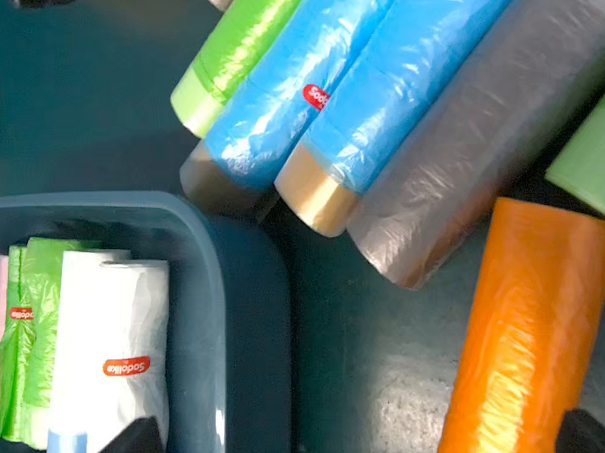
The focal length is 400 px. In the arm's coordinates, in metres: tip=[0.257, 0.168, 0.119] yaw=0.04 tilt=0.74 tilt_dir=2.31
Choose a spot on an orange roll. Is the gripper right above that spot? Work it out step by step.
Orange roll: at (520, 374)
Where the gripper would land: (453, 370)
Offset right in the picture ≈ 0.025 m
Offset up in the picture ≈ 0.004 m
Picture right, in the arm's axes = (cos(yaw), sin(yaw)) = (cos(0.04), sin(0.04)) = (0.999, 0.040)
Picture up, in the arm's axes = (-sin(yaw), cos(yaw)) = (-0.040, 0.999)
Move = offset right × picture right + offset up × picture up = 0.025 × (0.999, 0.040) + 0.004 × (-0.040, 0.999) = (0.025, 0.005) m
Goal = tip + move = (0.257, 0.168) + (0.025, 0.005) = (0.282, 0.173) m
Length of the move = √(0.025² + 0.005²) = 0.025 m
Lined up (within 0.02 m)? 0.025 ≥ 0.02, so no
